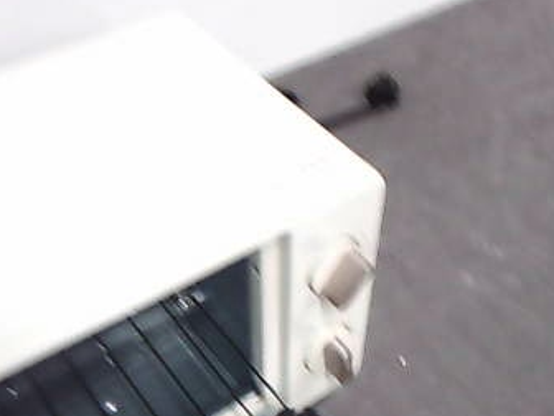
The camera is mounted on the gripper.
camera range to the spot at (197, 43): 48.7 centimeters
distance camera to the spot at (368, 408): 52.2 centimeters
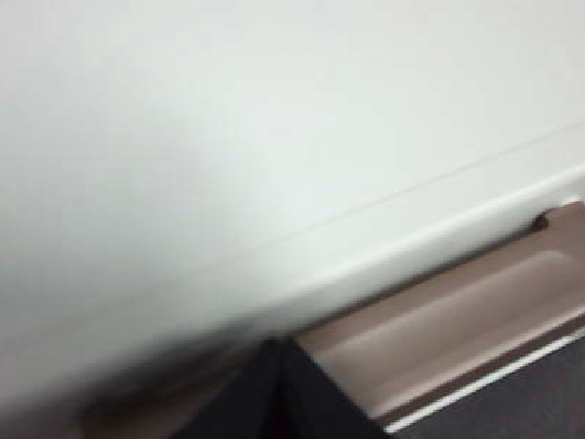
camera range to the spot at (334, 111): 16.5 centimeters
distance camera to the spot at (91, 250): 13.7 centimeters
